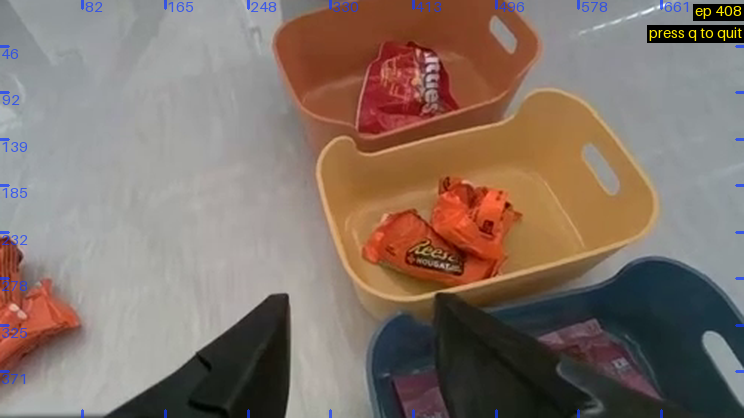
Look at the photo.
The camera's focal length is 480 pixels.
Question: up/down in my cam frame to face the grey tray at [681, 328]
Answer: down

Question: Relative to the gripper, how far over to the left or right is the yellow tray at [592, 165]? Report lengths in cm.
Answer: 13.7 cm to the right

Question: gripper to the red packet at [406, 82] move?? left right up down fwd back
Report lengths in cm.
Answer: 4.6 cm to the right, 4.0 cm up, 24.8 cm forward

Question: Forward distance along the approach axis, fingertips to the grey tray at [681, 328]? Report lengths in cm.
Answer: 9.5 cm

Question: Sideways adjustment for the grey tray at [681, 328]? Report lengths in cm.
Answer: 15.3 cm to the right

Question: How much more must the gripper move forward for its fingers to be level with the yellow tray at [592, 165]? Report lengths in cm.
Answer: 16.5 cm

